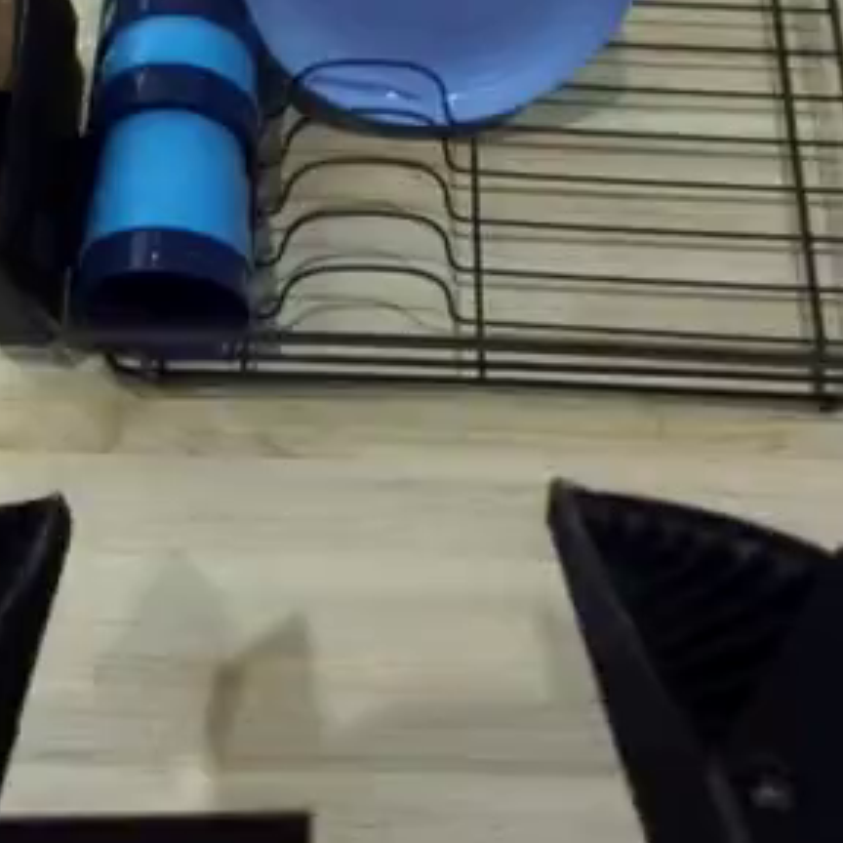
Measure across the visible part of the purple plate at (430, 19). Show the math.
Actual span: about 16.7 cm
Opposite edges: (253, 19), (622, 19)
Span in pixels = 622 - 253 = 369 px
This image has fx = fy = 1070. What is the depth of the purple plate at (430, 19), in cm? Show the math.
Distance = focal length * actual span / span in pixels = 1070 * 16.7 / 369 = 48.4 cm
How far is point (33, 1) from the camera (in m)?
0.442
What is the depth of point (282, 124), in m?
0.557
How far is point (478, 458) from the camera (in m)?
0.497
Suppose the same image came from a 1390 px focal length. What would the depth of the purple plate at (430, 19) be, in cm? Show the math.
Distance = focal length * actual span / span in pixels = 1390 * 16.7 / 369 = 62.9 cm
